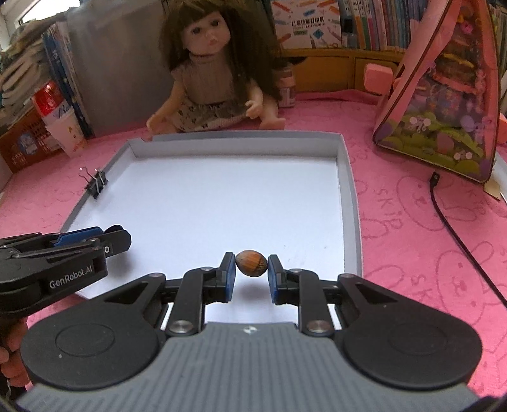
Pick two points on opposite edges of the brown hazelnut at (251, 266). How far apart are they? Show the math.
True size ≈ 1.7 cm
Edges: (251, 249), (251, 277)
Apparent size = 277 − 249 = 28 px
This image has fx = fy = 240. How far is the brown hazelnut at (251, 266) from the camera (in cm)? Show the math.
Depth = focal length × true size / apparent size = 240 × 1.7 / 28 = 14.6 cm
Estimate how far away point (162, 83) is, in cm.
38.2
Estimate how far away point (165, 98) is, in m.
0.399
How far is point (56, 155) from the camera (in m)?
0.443
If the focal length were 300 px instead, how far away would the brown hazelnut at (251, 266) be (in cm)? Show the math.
Depth = focal length × true size / apparent size = 300 × 1.7 / 28 = 18.2 cm
